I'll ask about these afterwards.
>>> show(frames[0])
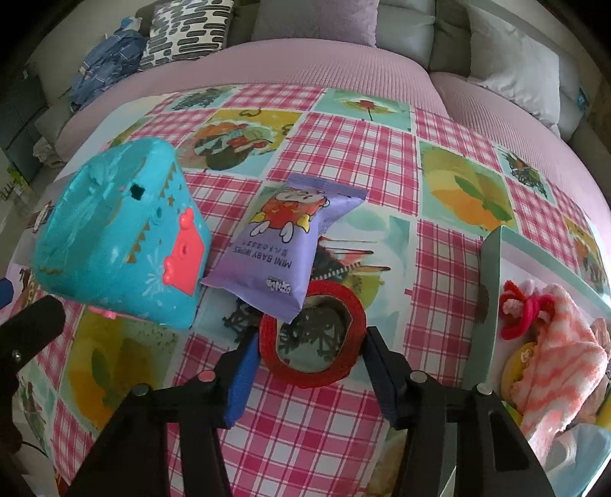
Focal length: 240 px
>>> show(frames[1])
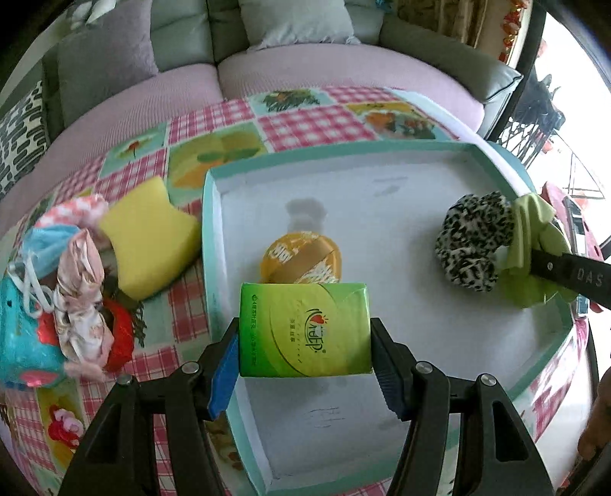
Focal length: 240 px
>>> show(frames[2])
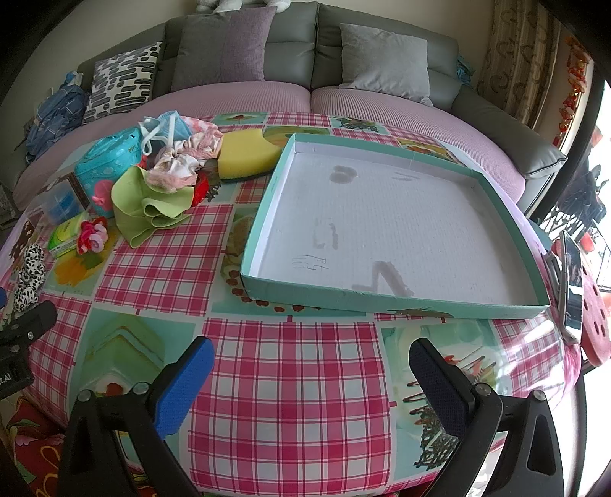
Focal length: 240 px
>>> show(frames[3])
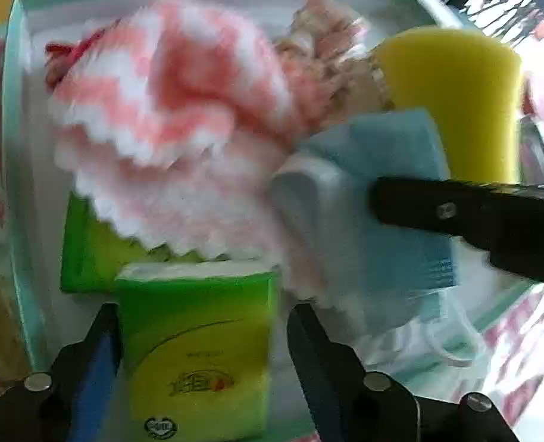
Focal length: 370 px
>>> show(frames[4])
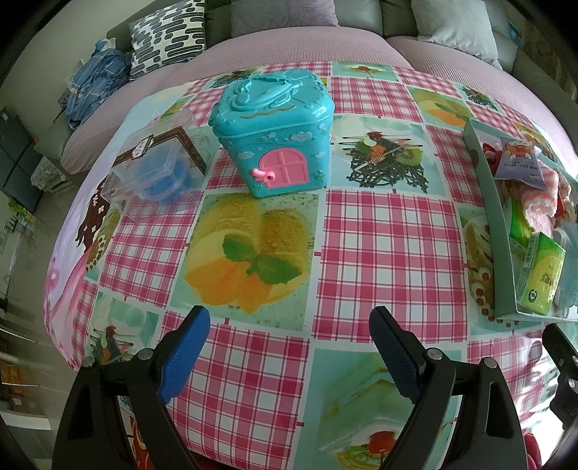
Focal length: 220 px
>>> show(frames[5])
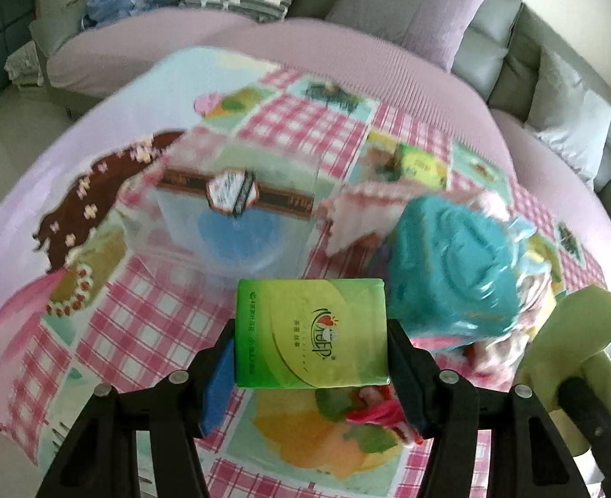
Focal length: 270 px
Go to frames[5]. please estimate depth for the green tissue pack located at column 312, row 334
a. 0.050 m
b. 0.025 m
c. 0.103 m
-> c
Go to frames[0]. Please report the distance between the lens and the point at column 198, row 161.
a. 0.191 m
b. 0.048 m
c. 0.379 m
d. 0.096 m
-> a
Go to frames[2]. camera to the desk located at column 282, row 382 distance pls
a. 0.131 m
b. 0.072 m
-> a
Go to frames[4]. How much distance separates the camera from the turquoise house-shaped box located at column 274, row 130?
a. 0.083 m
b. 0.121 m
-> b
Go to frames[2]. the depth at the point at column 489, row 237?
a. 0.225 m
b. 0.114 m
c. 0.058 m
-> a
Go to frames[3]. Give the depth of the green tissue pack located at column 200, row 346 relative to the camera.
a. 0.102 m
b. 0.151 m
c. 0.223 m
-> a
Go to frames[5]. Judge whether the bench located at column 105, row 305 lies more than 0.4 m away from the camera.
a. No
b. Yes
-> a
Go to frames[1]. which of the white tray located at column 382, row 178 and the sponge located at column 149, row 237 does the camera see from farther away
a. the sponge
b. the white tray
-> b
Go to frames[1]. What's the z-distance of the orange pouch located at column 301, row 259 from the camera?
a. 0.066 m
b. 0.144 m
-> b
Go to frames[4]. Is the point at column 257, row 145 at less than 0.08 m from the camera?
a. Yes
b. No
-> b
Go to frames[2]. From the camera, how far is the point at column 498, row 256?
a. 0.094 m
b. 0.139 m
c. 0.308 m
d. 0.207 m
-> d
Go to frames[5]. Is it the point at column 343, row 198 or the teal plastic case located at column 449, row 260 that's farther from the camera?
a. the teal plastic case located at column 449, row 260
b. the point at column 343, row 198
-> b
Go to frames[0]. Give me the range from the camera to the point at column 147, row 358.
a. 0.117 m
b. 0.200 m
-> a
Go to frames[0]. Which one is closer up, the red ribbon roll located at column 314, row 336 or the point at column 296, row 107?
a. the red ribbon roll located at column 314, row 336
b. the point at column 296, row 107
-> a
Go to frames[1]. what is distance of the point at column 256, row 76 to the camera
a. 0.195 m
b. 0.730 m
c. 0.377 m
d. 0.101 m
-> c
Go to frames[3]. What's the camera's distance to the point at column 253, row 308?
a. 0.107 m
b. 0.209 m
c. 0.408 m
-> a
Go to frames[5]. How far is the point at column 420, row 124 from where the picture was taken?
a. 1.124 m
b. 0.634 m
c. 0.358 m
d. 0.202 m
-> c
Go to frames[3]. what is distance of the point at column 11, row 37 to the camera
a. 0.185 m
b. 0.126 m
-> b
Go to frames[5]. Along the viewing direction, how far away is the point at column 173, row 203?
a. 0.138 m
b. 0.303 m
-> a
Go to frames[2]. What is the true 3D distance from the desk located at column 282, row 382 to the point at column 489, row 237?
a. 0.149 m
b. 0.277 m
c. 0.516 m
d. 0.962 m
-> b
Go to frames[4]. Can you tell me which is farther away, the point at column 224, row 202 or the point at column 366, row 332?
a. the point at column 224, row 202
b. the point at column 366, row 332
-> a
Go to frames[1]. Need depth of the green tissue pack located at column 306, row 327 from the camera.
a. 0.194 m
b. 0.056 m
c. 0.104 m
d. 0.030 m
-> c
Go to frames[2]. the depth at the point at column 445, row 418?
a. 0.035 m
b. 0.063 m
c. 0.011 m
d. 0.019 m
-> b
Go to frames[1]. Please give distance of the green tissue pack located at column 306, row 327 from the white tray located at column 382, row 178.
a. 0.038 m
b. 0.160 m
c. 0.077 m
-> b
